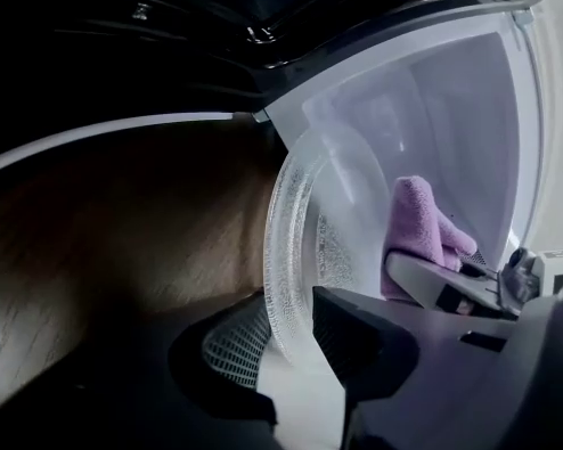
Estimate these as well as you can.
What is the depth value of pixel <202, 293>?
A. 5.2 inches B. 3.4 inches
B.

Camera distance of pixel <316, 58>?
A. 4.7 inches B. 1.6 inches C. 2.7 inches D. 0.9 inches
C.

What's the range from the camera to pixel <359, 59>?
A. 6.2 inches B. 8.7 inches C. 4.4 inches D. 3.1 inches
D.

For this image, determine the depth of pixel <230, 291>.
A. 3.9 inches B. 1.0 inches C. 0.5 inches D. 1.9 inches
A.

